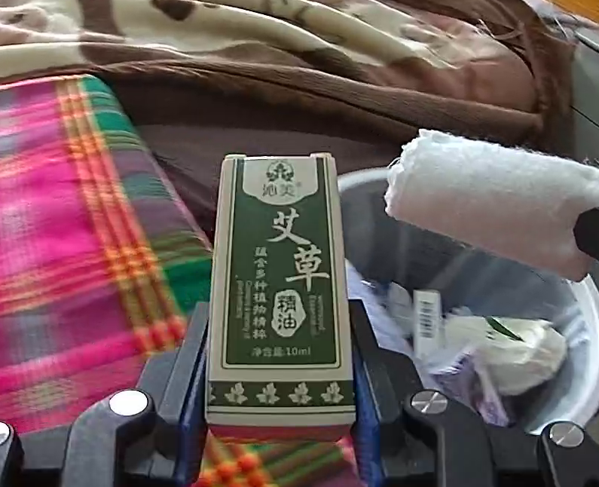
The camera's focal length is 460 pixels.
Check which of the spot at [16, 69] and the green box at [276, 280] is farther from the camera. spot at [16, 69]
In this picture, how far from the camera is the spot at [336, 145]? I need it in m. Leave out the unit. 0.607
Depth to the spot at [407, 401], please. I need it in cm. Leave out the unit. 8.2
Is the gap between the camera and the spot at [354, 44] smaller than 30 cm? No.
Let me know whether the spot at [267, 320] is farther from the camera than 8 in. No.
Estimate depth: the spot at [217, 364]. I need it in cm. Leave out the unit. 9.3
